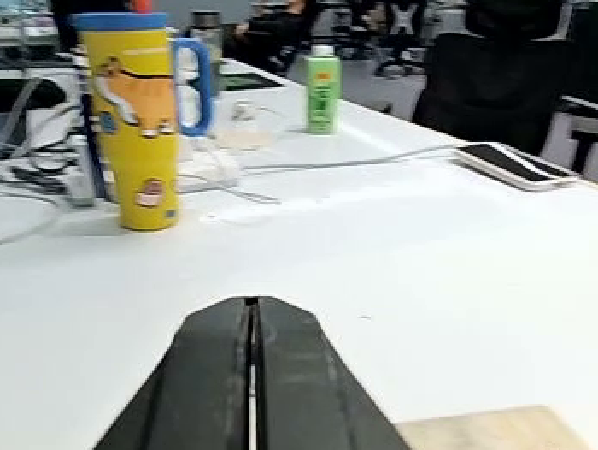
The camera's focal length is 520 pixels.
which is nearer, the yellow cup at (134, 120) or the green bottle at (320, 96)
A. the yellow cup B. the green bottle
A
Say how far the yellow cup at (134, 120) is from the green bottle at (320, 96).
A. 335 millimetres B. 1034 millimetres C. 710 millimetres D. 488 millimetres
D
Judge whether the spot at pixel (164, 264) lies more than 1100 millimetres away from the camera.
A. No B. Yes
A
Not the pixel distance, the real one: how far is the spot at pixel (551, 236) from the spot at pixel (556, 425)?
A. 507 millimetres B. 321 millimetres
B
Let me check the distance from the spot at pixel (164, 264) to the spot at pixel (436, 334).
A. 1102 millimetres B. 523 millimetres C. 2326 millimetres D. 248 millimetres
D
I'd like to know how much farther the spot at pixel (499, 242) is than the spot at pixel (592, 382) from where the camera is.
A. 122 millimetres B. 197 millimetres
B
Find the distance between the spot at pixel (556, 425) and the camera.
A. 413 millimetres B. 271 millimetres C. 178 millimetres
B
